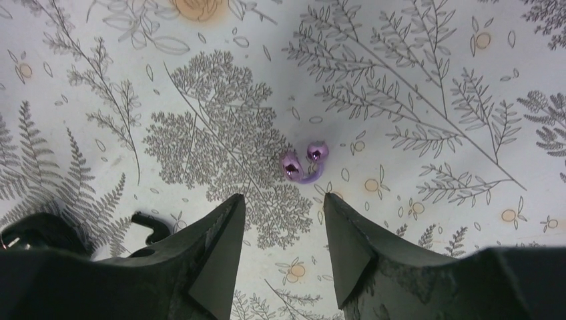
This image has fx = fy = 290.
Straight-line distance, the surface at (513,178) to the surface at (497,236): 0.040 m.
From the viewpoint of this photo, the surface at (35,167) is 0.192 m away.
From the lens, the surface at (513,178) is about 0.171 m away.
The camera depth at the surface at (497,236) is 0.184 m.
In the depth comparison of the surface at (98,154) and the surface at (376,55), the closer one is the surface at (376,55).
From where the picture was taken, the surface at (313,263) is about 0.200 m away.
